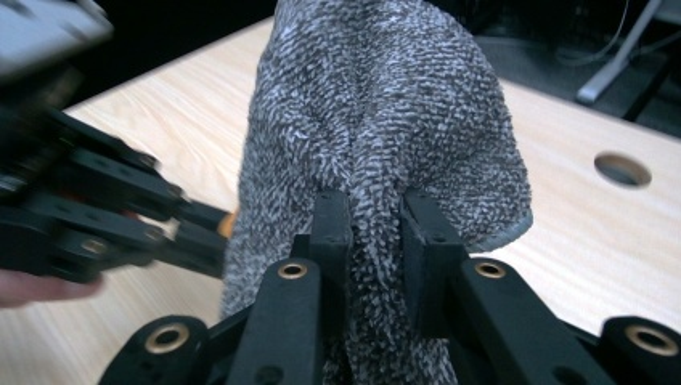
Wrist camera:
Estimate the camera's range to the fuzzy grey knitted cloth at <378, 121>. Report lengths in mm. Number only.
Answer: 99
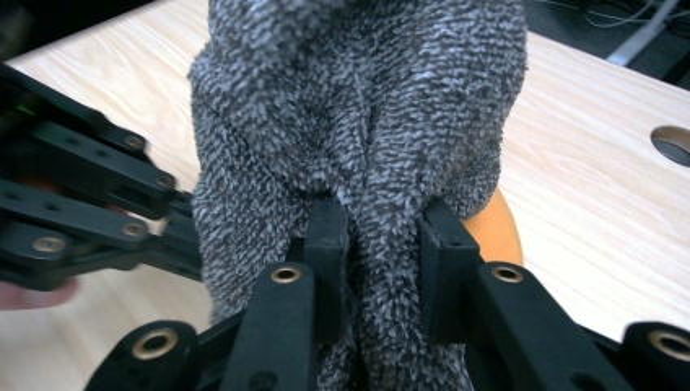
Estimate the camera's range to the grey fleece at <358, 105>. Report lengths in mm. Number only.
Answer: 87
